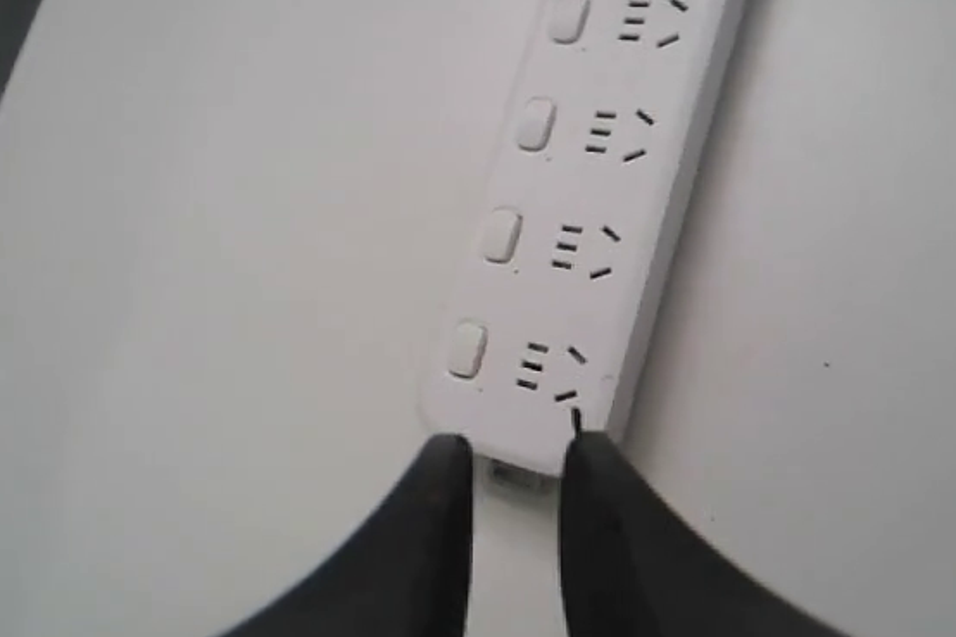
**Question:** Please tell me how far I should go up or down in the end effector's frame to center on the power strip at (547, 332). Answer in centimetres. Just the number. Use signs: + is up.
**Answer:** -3.3

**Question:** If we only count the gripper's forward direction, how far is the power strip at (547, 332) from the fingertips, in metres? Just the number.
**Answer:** 0.152

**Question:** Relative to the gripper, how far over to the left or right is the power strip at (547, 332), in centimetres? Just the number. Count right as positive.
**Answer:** 1.1

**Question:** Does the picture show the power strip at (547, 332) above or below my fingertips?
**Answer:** above

